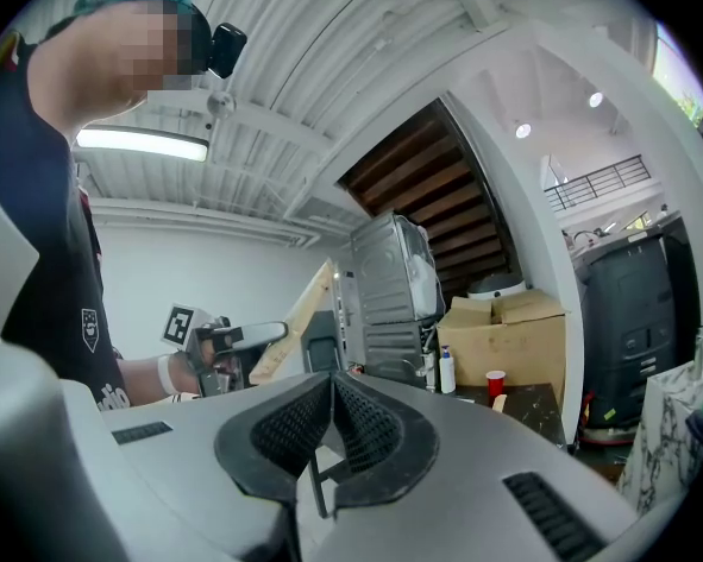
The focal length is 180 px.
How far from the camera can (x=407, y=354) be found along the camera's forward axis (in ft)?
3.852

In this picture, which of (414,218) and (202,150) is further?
(414,218)

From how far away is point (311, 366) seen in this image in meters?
2.280

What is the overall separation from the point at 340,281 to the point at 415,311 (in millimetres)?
2204

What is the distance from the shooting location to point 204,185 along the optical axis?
5.231 feet

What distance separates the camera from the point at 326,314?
275.6 cm

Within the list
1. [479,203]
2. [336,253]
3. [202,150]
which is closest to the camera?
[202,150]

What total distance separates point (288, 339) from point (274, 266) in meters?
2.532

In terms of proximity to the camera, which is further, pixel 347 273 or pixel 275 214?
pixel 347 273

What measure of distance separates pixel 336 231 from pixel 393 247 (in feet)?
5.185

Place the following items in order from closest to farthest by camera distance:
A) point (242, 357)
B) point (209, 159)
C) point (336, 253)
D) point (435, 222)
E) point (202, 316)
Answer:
point (202, 316)
point (242, 357)
point (209, 159)
point (435, 222)
point (336, 253)

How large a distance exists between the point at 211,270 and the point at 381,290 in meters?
2.125

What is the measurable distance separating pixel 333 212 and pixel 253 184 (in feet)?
3.824

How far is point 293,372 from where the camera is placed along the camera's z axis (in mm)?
2179

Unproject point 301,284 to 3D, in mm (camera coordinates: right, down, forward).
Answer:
(-783, 57, 2743)

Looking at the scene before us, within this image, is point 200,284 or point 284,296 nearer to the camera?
point 200,284

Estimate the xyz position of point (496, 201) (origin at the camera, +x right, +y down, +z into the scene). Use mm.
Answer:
(1841, -995, 1829)

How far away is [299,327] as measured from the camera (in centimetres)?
25.5

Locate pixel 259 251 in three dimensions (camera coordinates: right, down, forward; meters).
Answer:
(-1.352, -0.443, 2.446)

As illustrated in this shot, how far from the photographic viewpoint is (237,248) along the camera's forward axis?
223.5 cm

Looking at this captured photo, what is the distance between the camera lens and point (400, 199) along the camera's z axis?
197.2 cm

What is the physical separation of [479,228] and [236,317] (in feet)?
10.668

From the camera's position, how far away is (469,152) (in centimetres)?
135.6
